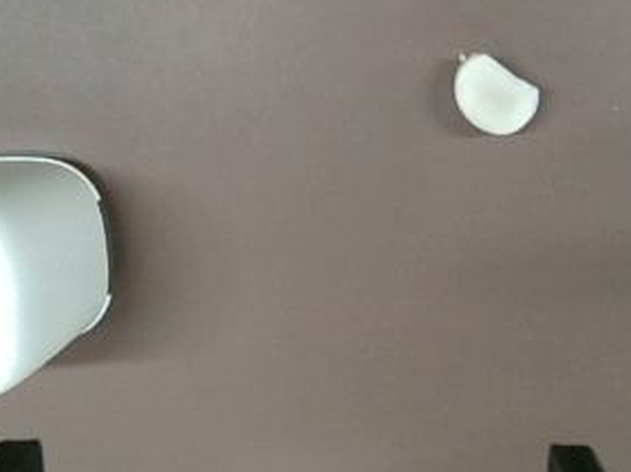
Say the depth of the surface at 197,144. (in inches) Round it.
24
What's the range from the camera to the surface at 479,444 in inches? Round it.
26
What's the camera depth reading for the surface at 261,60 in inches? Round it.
24
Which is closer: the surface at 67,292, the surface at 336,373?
surface at 67,292
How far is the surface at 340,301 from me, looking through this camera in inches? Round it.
25
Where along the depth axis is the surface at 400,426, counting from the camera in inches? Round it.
26
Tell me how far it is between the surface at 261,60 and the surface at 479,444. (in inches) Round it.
13
